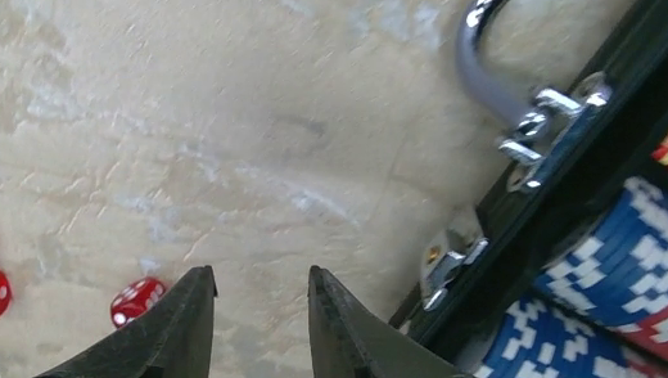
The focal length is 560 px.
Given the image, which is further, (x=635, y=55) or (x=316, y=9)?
(x=316, y=9)

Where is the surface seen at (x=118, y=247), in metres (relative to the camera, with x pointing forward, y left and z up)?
(0.208, 0.084, -0.023)

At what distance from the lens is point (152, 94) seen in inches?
7.20

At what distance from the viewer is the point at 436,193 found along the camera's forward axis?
190 mm

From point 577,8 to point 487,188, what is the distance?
0.058 m

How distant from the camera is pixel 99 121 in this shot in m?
0.188

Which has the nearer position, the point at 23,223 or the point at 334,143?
the point at 334,143

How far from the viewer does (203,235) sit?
0.203 meters

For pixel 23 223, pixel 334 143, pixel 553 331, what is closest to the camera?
pixel 553 331

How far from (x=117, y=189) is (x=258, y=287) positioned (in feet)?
0.211

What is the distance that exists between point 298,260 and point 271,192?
0.028 meters

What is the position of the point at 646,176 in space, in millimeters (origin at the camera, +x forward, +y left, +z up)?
(152, -79, 3)

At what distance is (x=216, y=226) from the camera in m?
0.201

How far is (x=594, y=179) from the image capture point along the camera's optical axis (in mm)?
143

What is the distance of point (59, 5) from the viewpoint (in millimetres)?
173

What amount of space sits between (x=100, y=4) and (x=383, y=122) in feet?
0.320

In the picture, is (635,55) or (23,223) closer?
(635,55)

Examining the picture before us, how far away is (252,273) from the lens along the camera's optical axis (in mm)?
208

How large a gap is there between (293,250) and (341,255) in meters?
0.017

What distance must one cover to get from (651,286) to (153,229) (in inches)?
6.17

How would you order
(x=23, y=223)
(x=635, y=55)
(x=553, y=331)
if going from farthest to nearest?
(x=23, y=223), (x=553, y=331), (x=635, y=55)

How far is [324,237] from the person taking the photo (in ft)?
0.655

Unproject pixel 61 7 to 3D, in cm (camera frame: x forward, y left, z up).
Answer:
(17.3, 8.9, 5.9)
